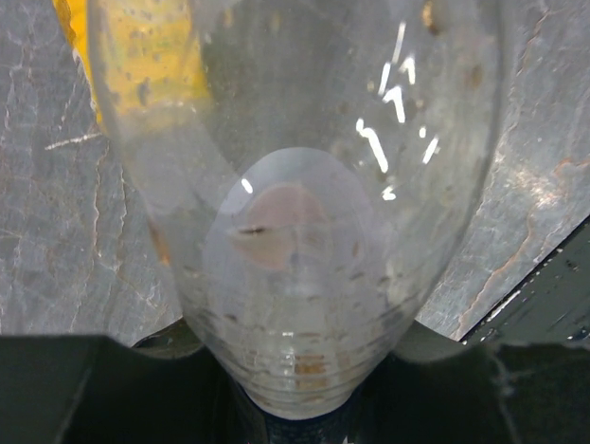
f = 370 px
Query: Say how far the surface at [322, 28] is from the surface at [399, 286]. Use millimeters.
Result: approx 185 millimeters
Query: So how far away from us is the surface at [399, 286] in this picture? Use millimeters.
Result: The surface at [399, 286] sits about 272 millimeters away.
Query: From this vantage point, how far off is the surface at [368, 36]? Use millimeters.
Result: 236 millimeters.
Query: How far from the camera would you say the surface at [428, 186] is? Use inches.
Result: Close to 10.2 inches.
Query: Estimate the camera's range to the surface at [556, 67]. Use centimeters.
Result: Estimated at 23.1 centimeters.
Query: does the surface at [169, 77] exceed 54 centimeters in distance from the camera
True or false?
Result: False
